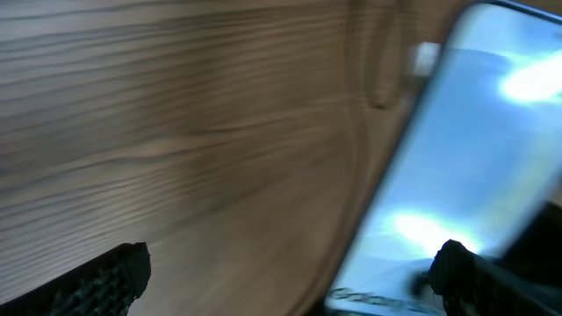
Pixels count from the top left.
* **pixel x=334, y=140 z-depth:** 40.5 cm
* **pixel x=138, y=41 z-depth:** 17.7 cm
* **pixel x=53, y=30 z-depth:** 14.5 cm
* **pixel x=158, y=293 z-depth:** 24.3 cm
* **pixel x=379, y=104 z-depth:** 49.7 cm
